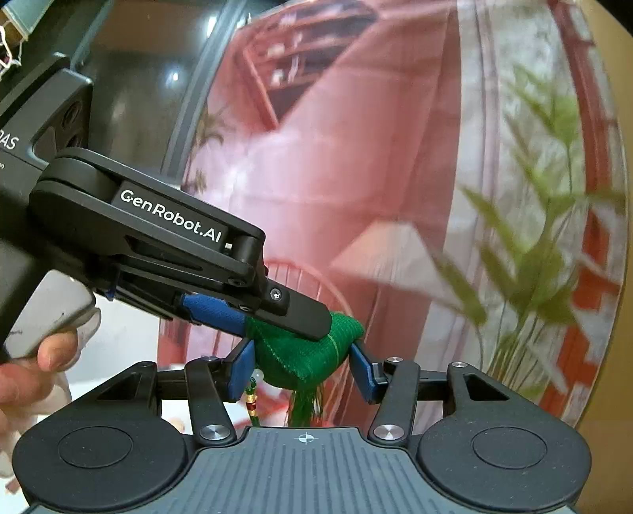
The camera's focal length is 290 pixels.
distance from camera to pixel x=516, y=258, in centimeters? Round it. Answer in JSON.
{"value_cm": 43}
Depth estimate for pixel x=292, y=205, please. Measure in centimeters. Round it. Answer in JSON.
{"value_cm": 70}
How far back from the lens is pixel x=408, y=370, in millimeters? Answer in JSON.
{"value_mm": 88}
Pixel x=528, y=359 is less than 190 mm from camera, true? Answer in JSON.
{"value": false}
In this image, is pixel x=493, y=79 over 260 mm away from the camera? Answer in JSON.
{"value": true}
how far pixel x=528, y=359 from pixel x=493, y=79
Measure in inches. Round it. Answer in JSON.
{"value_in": 22}
